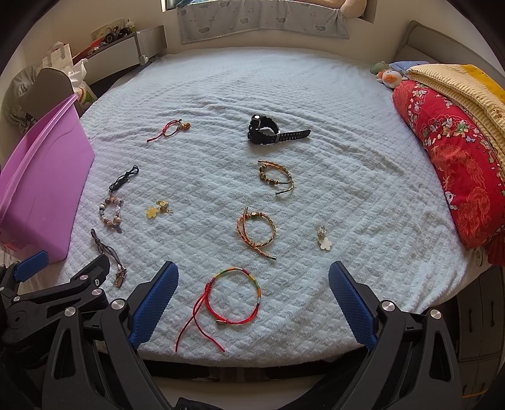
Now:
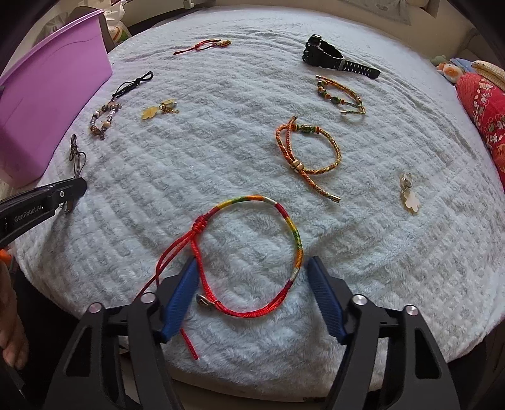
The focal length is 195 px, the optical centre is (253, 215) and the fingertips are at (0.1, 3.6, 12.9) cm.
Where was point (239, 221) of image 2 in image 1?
[228, 280]
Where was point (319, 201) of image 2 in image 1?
[265, 261]
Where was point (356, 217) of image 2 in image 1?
[286, 265]
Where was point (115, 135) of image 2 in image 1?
[132, 231]
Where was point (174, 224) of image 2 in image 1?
[194, 287]
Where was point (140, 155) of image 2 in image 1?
[159, 247]
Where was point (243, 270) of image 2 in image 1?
[235, 302]
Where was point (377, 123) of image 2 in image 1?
[302, 191]
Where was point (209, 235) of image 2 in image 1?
[214, 289]
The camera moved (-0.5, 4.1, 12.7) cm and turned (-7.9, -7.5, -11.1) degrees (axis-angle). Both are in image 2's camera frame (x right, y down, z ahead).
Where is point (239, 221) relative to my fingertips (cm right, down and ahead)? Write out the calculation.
Same point in image 1: (228, 280)
Lens distortion: too large to triangulate
Estimated depth: about 12.3 cm
Right of the camera = (x - centre x) * depth / focal length = (239 - 253) * 12.3 / 195 = -0.9 cm
Down from the camera = (y - centre y) * depth / focal length = (221 - 215) * 12.3 / 195 = 0.4 cm
Offset = (right, down, depth) - fingertips = (-0.9, 0.4, 12.3) - (0.1, 3.6, 12.9) = (-1.0, -3.2, -0.6) cm
Between the fingers? no
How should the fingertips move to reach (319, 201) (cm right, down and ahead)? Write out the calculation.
Same point in image 1: (265, 261)
Lens distortion: small
Without the rotation = (265, 261) rotated by (7.9, 7.5, 11.1) degrees = (284, 238)
Parallax in y = 238 - 201 = 37 px
Pixels from centre = 238 - 215 = 23 px
Depth = (focal length * move down - pixels from centre * move ahead) / parallax = (195 * 4.1 - 23 * 12.7) / 37 = (799.5 - 292.1) / 37 = 507.4 / 37 = 13.7 cm
Right of the camera: about 4.9 cm
Down from the camera: about -1.0 cm
Offset = (right, down, depth) - fingertips = (4.9, -1.0, 13.7) - (0.1, 3.6, 12.9) = (4.8, -4.6, 0.8) cm
Between the fingers? no
